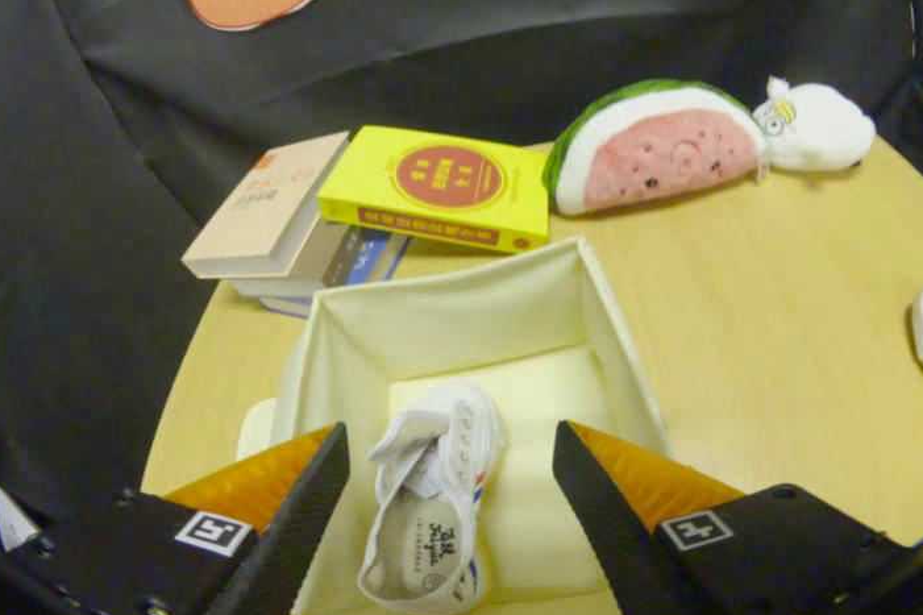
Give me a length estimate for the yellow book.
It comes to about 9.9 in.
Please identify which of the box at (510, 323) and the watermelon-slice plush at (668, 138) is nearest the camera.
It's the box.
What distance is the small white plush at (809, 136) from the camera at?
I'd estimate 15.5 in.
